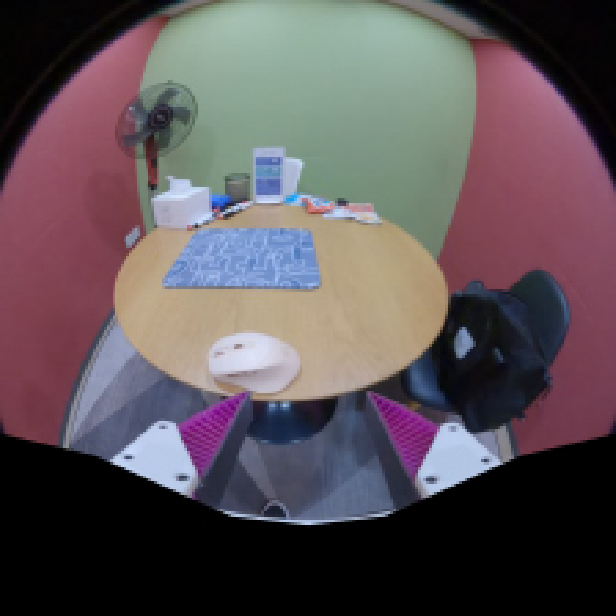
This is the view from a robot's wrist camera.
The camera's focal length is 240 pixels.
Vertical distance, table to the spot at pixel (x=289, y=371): 1.6 centimeters
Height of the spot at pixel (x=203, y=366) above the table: 0.0 centimeters
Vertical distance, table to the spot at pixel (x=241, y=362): 4.0 centimeters
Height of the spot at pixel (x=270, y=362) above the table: 3.9 centimeters
